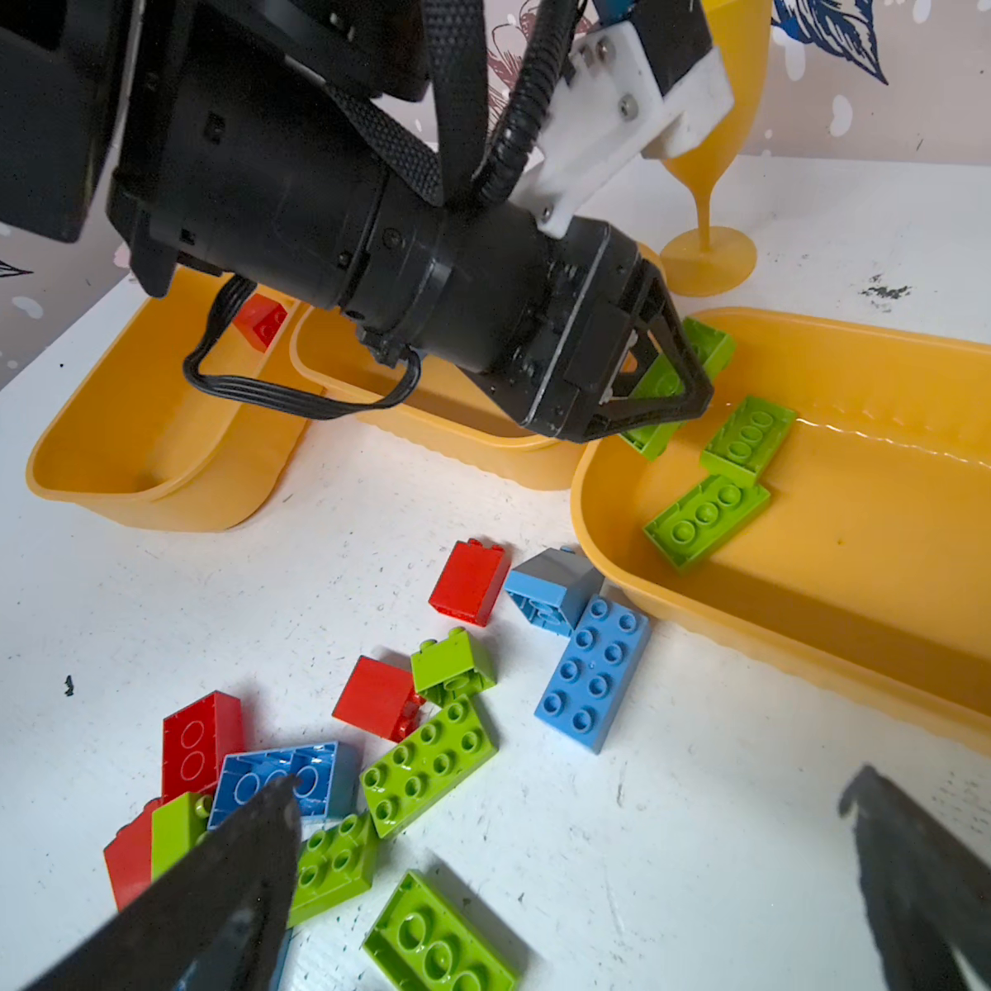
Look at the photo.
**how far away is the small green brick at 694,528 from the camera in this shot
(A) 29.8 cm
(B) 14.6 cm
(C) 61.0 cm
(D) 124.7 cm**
(A)

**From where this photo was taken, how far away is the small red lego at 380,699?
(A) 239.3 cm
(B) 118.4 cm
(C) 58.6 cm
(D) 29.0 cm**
(D)

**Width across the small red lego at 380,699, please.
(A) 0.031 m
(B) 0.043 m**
(B)

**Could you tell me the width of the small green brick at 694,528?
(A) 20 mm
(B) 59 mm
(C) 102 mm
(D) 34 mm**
(D)

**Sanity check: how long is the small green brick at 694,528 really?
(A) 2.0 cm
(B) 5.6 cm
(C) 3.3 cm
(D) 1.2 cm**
(B)

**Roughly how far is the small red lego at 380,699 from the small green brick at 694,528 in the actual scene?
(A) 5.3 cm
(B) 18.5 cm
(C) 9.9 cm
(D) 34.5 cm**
(B)

